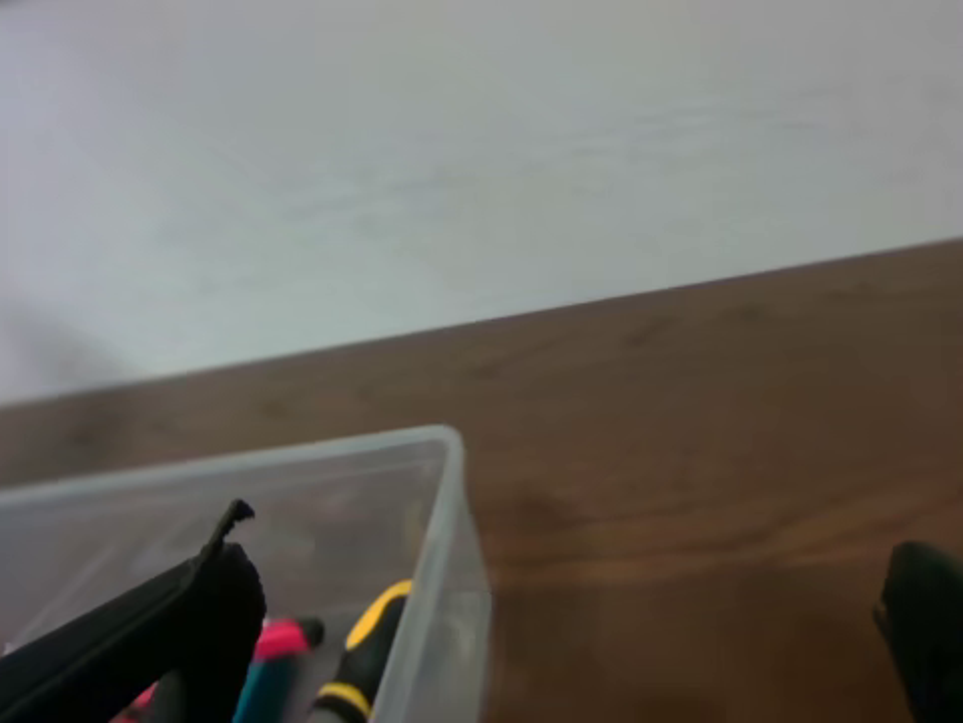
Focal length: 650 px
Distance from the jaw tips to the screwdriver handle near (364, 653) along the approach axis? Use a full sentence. To be level with the screwdriver handle near (364, 653), the gripper must still advance 12.7 centimeters.
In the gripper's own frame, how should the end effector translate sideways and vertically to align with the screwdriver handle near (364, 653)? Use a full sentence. The sideways and vertical offset from the gripper's axis to the screwdriver handle near (364, 653) is 8.7 centimeters to the left and 15.8 centimeters down.
